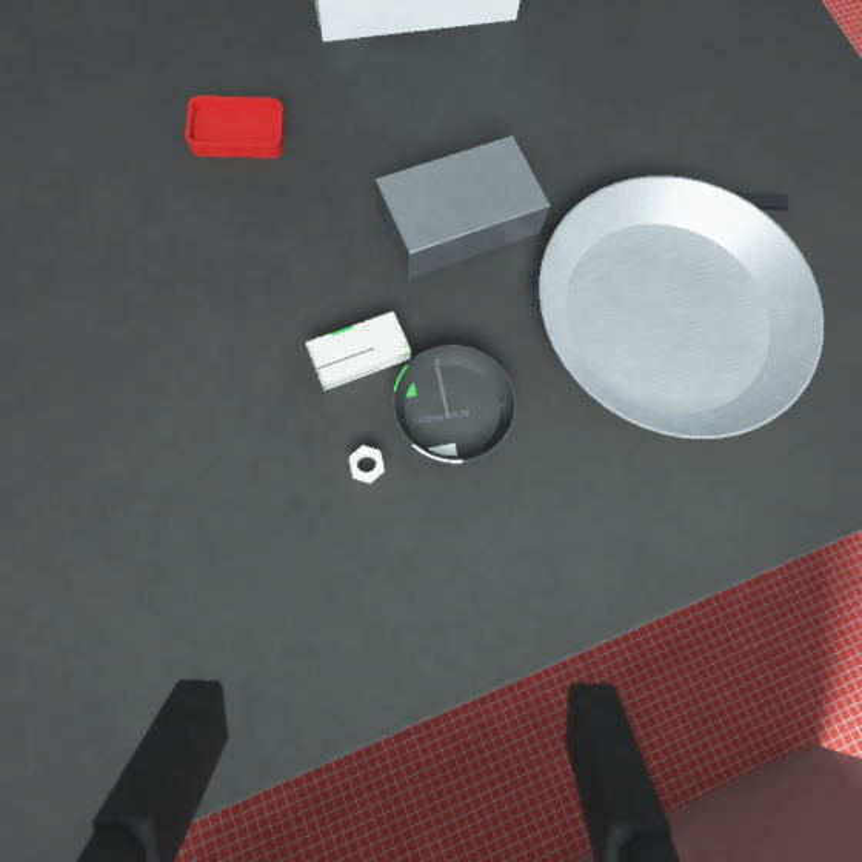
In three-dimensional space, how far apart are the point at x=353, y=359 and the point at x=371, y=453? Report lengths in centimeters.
6.1 centimetres

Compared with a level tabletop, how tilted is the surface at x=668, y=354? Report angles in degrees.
0°

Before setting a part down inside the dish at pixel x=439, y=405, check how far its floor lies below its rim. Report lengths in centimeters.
1.5 centimetres

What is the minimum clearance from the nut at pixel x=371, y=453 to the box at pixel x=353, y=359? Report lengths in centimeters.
4.6 centimetres

